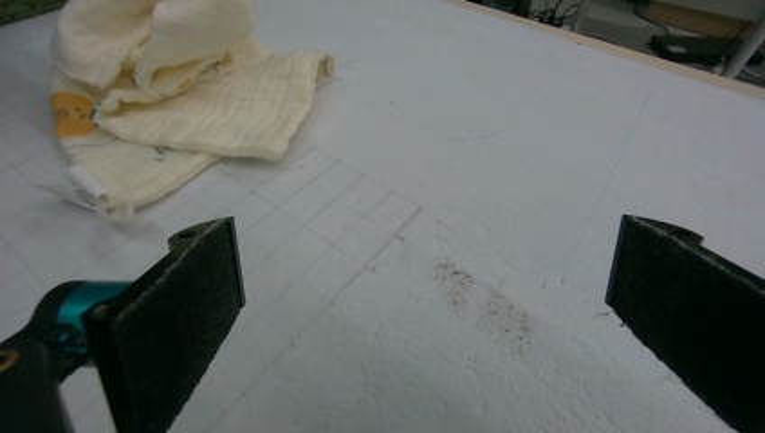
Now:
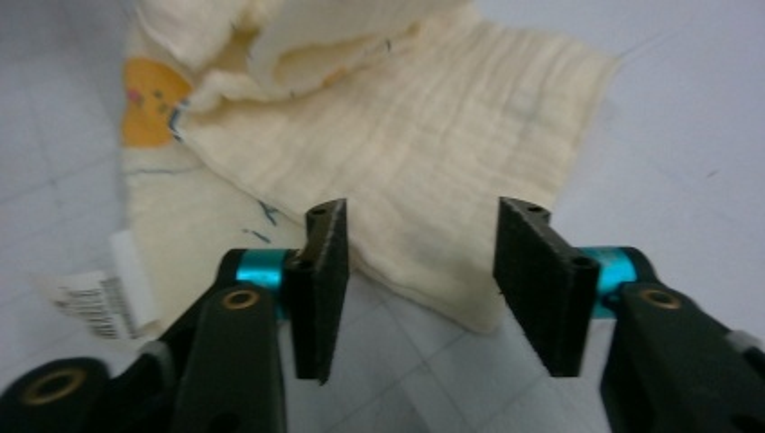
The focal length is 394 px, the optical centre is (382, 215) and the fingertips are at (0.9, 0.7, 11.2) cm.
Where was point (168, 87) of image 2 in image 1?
[84, 104]
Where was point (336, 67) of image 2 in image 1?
[185, 79]
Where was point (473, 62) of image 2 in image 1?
[264, 68]
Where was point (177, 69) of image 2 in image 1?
[87, 95]
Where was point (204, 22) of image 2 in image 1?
[104, 63]
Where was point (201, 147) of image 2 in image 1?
[112, 125]
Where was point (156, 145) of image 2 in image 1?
[82, 134]
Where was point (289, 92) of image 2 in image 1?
[160, 94]
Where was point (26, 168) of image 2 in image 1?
out of view
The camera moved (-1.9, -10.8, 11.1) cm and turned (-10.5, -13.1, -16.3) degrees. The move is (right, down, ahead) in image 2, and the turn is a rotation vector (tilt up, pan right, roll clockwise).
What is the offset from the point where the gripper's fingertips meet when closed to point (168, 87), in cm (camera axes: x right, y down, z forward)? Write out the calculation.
Same point in image 1: (84, 104)
Lens distortion: small
Without the rotation = (84, 104) rotated by (10.5, 13.1, 16.3) degrees = (237, -25)
Shift in y = -25 - 87 = -112 px
Pixels from centre = -25 - 215 = -240 px
Depth = (focal length * move down - pixels from centre * move ahead) / shift = (394 * (-10.8) - (-240) * 11.1) / (-112) = (-4255.2 - (-2664)) / (-112) = -1591.2 / (-112) = 14.2 cm
Right of the camera = (x - centre x) * depth / focal length = (168 - 382) * 14.2 / 394 = -7.7 cm
Down from the camera = (y - centre y) * depth / focal length = (87 - 215) * 14.2 / 394 = -4.6 cm
From the fingertips = (right, down, depth) - fingertips = (-7.7, -4.6, 14.2) - (0.9, 0.7, 11.2) = (-8.6, -5.3, 3.0) cm
Is that point where the fingertips would close? no
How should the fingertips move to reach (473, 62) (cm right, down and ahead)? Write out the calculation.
Same point in image 1: (264, 68)
Lens distortion: small
Without the rotation = (264, 68) rotated by (10.5, 13.1, 16.3) degrees = (409, -32)
Shift in y = -32 - 62 = -94 px
Pixels from centre = -32 - 215 = -247 px
Depth = (focal length * move down - pixels from centre * move ahead) / shift = (394 * (-10.8) - (-247) * 11.1) / (-94) = (-4255.2 - (-2741.7)) / (-94) = -1513.5 / (-94) = 16.1 cm
Right of the camera = (x - centre x) * depth / focal length = (473 - 382) * 16.1 / 394 = 3.7 cm
Down from the camera = (y - centre y) * depth / focal length = (62 - 215) * 16.1 / 394 = -6.3 cm
From the fingertips = (right, down, depth) - fingertips = (3.7, -6.3, 16.1) - (0.9, 0.7, 11.2) = (2.8, -7.0, 4.9) cm
Is that point where the fingertips would close? no
